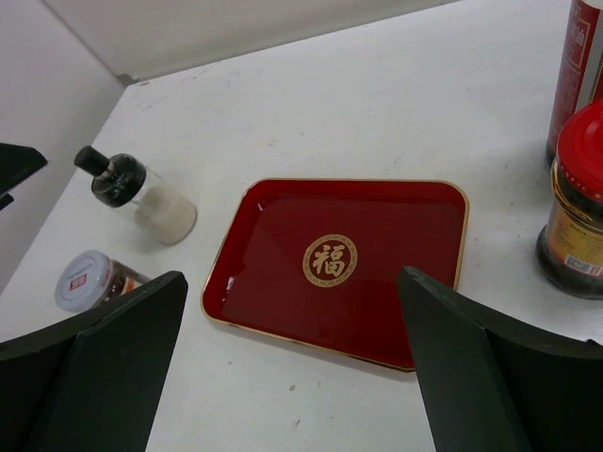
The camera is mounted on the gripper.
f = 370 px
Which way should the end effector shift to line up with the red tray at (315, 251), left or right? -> Right.
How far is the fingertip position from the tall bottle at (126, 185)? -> 0.303 m.
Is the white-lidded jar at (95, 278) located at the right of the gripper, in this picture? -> No.
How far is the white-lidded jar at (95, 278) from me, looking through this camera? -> 0.343 m.
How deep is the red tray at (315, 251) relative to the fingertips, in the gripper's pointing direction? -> 0.139 m.
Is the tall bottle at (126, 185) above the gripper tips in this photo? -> Yes.
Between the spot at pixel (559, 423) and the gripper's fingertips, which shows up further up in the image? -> The gripper's fingertips.
